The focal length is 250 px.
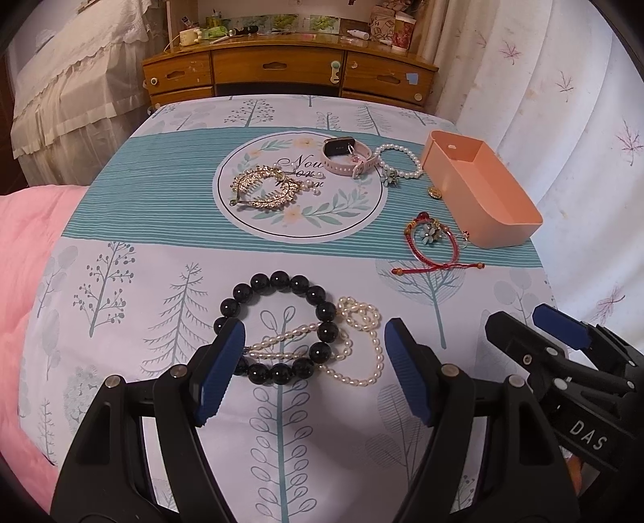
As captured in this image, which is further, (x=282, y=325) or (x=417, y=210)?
(x=417, y=210)

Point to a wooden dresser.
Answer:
(281, 68)

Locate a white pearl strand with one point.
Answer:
[362, 317]

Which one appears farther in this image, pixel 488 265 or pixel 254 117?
pixel 254 117

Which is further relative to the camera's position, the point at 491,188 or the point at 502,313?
the point at 491,188

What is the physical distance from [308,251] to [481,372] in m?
0.195

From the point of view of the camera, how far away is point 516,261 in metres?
0.237

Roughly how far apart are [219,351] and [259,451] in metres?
0.106

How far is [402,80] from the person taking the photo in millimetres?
717

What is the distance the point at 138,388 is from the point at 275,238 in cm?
17.8

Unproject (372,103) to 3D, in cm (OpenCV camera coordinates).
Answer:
(11.7, -31.1, 43.9)

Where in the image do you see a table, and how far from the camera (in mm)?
(120,281), 185 mm

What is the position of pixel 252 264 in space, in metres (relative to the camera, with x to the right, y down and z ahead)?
(-0.054, 0.009, 0.209)

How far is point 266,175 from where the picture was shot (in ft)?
0.895

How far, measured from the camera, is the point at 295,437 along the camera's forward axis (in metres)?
0.136

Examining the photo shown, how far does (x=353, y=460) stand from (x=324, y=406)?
0.049 meters

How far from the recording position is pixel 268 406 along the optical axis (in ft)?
0.483

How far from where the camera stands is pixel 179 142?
31.6 centimetres

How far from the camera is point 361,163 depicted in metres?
0.273

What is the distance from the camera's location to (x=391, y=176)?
27.7 cm

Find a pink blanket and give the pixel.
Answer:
(24,250)

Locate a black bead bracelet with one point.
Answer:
[278, 281]
